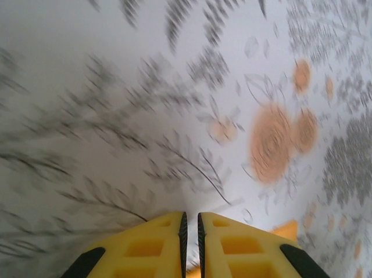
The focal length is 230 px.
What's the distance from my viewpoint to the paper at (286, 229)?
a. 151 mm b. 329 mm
a
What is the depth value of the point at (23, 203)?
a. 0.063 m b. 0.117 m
a
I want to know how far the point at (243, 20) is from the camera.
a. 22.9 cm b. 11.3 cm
b
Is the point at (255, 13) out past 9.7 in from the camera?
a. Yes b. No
b
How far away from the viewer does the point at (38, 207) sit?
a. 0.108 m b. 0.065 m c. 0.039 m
b
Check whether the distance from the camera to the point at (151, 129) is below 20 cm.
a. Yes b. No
a
